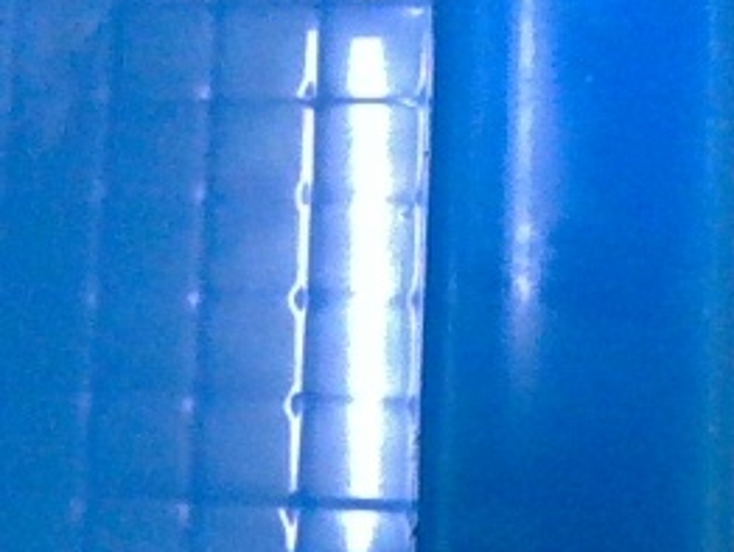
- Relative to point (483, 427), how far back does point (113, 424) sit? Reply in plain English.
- In this image, point (113, 424) is behind point (483, 427) by roughly 15.7 centimeters.
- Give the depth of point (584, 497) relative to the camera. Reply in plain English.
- Along the camera's viewing axis, point (584, 497) is 6.3 centimeters out.
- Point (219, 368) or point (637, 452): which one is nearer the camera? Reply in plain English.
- Between point (219, 368) and point (637, 452), the one more in the foreground is point (637, 452).
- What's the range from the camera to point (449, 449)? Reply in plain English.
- Point (449, 449) sits 6.4 centimeters from the camera.
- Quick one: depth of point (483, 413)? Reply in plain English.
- In camera coordinates, point (483, 413) has a depth of 6.4 centimeters.
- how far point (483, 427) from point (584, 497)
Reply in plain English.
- The distance from point (483, 427) to point (584, 497) is 0.7 centimeters.
